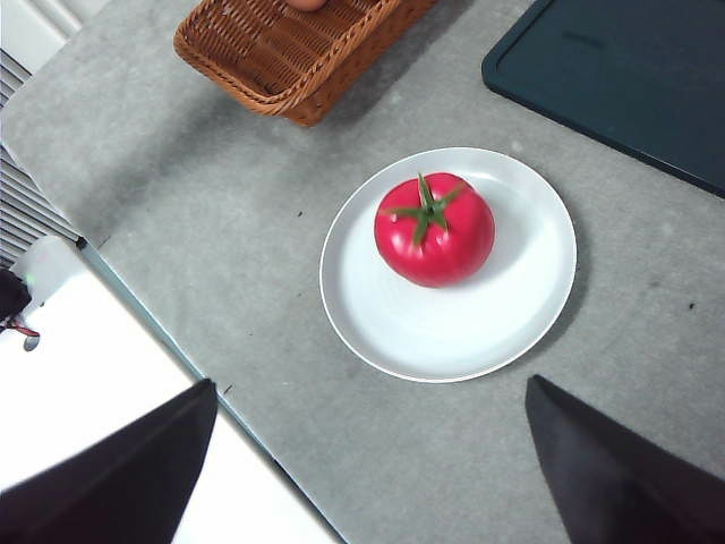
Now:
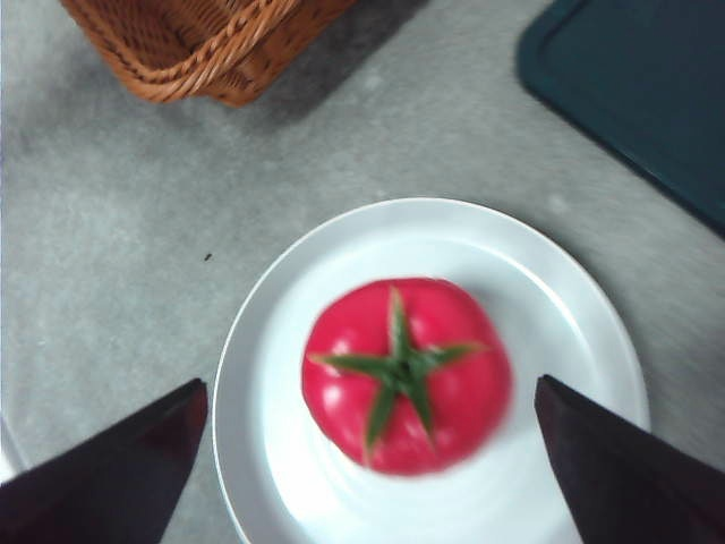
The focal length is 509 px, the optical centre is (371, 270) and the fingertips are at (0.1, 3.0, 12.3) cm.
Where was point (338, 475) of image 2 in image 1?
[398, 309]
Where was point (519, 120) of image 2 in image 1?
[488, 106]
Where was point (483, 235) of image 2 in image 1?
[473, 165]
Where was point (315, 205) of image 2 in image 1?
[367, 173]
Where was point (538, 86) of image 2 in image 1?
[498, 85]
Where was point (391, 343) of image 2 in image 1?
[424, 198]
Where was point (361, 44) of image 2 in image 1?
[386, 79]
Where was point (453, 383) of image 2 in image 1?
[457, 211]
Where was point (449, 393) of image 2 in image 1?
[456, 217]
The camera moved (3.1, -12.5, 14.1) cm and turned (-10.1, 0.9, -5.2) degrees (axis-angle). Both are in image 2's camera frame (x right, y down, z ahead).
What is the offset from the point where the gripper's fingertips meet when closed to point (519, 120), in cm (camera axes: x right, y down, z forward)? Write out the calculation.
Same point in image 1: (488, 106)
Lens distortion: small
Corrected for the turn = (488, 106) rotated by (10.1, -0.9, 5.2) degrees = (508, 13)
Parallax in y = 13 - 120 = -107 px
Pixels from centre = 13 - 270 = -257 px
Depth = (focal length * move down - pixels from centre * move ahead) / parallax = (509 * (-12.5) - (-257) * 14.1) / (-107) = (-6362.5 - (-3623.7)) / (-107) = -2738.8 / (-107) = 25.6 cm
Right of the camera = (x - centre x) * depth / focal length = (519 - 371) * 25.6 / 509 = 7.4 cm
Down from the camera = (y - centre y) * depth / focal length = (120 - 270) * 25.6 / 509 = -7.5 cm
From the fingertips = (right, down, depth) - fingertips = (7.4, -7.5, 25.6) - (0.1, 3.0, 12.3) = (7.3, -10.5, 13.3) cm
Between the fingers? no
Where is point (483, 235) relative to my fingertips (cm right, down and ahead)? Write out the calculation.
Same point in image 1: (473, 165)
Lens distortion: small
Corrected for the turn = (473, 165) rotated by (10.1, -0.9, 5.2) degrees = (484, 78)
Parallax in y = 78 - 235 = -157 px
Pixels from centre = 78 - 270 = -192 px
Depth = (focal length * move down - pixels from centre * move ahead) / parallax = (509 * (-12.5) - (-192) * 14.1) / (-157) = (-6362.5 - (-2707.2)) / (-157) = -3655.3 / (-157) = 23.3 cm
Right of the camera = (x - centre x) * depth / focal length = (483 - 371) * 23.3 / 509 = 5.1 cm
Down from the camera = (y - centre y) * depth / focal length = (235 - 270) * 23.3 / 509 = -1.6 cm
From the fingertips = (right, down, depth) - fingertips = (5.1, -1.6, 23.3) - (0.1, 3.0, 12.3) = (5.0, -4.6, 11.0) cm
Between the fingers? no
